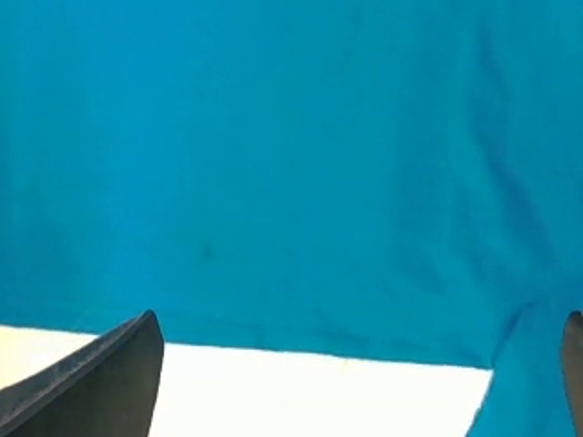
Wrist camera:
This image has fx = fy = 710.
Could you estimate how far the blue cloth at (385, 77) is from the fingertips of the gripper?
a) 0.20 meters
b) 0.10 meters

a

